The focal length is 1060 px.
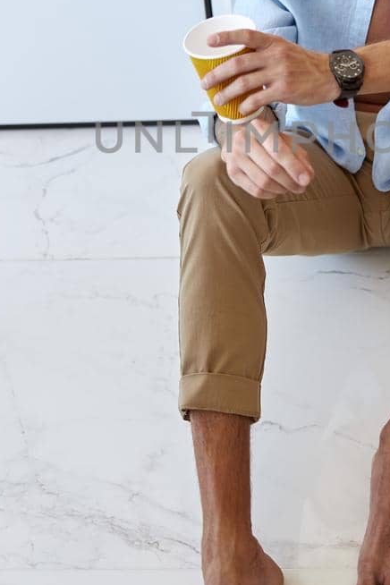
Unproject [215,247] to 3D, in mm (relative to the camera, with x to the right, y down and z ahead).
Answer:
(27, -61, 1440)

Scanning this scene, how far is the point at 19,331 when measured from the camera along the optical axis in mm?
1839

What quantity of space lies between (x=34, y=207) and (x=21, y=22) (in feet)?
1.27

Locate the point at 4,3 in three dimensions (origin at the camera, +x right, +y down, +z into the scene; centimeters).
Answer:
(-38, -58, 213)

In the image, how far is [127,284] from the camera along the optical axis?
6.21ft

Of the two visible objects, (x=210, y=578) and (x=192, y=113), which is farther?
(x=192, y=113)

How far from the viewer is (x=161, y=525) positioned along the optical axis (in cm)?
150

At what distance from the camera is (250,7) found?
1627mm

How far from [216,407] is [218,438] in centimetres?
4

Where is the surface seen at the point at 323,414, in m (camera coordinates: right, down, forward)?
(0.19, 0.18, 1.61)

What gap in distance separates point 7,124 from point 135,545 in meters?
1.15

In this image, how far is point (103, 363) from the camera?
1.75 meters

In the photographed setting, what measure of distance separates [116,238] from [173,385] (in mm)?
402

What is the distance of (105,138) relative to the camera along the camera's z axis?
2282 millimetres

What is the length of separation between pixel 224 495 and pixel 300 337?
0.42 m

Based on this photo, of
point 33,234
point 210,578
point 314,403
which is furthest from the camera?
point 33,234

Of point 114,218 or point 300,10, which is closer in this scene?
point 300,10

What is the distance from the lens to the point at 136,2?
2.09m

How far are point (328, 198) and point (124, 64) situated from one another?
2.45ft

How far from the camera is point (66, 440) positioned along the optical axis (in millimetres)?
1641

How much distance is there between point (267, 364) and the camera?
1706mm

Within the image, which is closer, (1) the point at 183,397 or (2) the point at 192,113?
(1) the point at 183,397

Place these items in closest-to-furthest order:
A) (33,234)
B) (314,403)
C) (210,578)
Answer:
(210,578)
(314,403)
(33,234)
